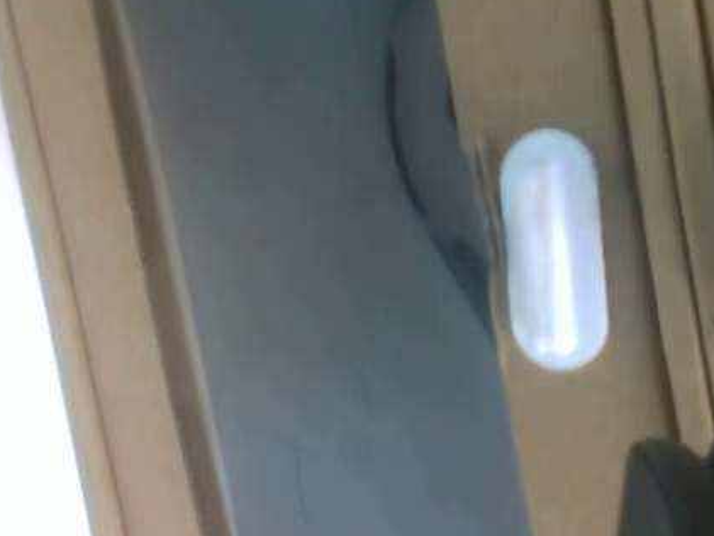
[INFO] point [574, 180] depth: 19.2 centimeters.
[INFO] deeper object, point [635, 516] vs point [557, 262]: Point [557, 262].
[INFO] point [552, 462] camera range: 20.0 centimeters.
[INFO] straight-line distance point [645, 331] to point [635, 516]: 8.5 centimeters.
[INFO] camera-to-point [597, 73] distance: 19.5 centimeters.
[INFO] depth to point [631, 124]: 19.2 centimeters.
